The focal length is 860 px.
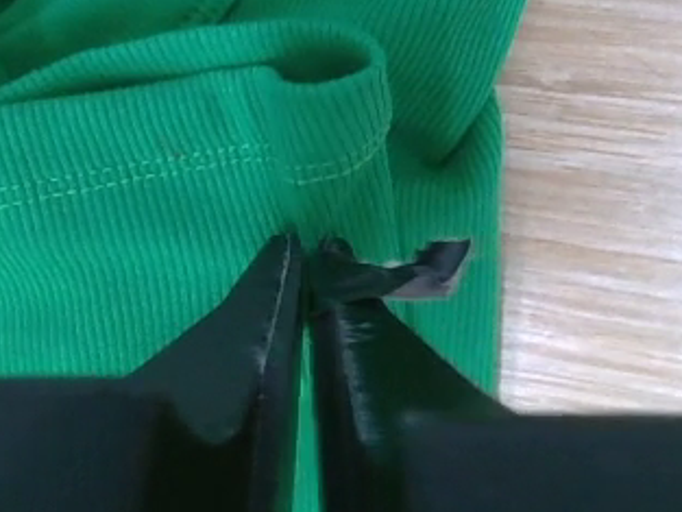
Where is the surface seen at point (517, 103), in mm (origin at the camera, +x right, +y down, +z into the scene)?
(32, -27, 151)

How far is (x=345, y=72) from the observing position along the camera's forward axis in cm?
13.5

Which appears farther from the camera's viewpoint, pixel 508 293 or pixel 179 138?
pixel 508 293

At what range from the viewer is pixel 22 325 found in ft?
0.528

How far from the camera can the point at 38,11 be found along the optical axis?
0.494 feet

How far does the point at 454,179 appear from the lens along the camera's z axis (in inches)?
5.97

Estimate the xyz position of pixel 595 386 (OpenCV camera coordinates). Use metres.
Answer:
(0.049, 0.025, 0.170)

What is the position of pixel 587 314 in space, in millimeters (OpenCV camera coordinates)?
(46, 11, 164)

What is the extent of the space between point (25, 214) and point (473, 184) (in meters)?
0.078

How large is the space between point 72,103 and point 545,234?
0.287 feet

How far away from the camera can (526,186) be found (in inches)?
6.18

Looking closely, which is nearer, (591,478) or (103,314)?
(591,478)

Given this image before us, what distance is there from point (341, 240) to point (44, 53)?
64 millimetres

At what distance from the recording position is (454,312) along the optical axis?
0.525 feet

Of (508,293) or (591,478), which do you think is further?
(508,293)

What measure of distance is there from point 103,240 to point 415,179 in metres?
0.055

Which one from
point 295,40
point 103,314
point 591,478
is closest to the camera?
point 591,478

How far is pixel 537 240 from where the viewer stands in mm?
161

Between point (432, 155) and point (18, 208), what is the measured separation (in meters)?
0.072

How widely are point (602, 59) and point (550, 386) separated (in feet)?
0.214

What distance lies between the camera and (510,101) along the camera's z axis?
151 millimetres

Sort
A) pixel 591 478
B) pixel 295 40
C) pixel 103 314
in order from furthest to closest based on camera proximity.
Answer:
pixel 103 314 → pixel 295 40 → pixel 591 478

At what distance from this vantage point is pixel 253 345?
0.092 m
